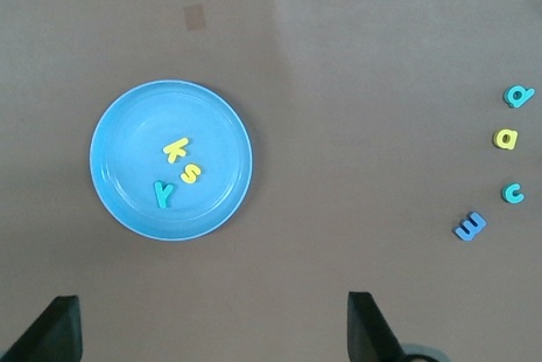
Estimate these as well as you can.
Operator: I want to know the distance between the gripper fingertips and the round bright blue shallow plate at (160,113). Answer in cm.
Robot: approx. 41.7 cm
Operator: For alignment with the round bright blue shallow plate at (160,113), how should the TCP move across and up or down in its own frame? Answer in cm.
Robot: left 9.6 cm / up 4.9 cm
